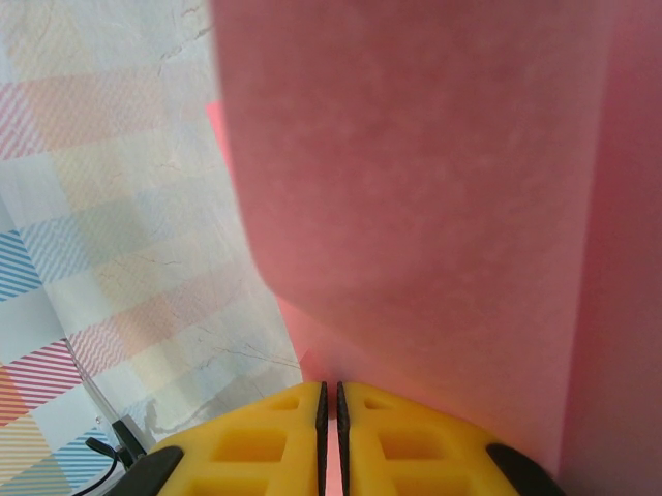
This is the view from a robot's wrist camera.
From the surface at 312,337 to the surface at 245,172 it is 0.04 m.
Along the camera's viewing axis, the surface at 312,337 is 0.09 m out.
The range from the camera to the surface at 245,172 is 0.08 m.
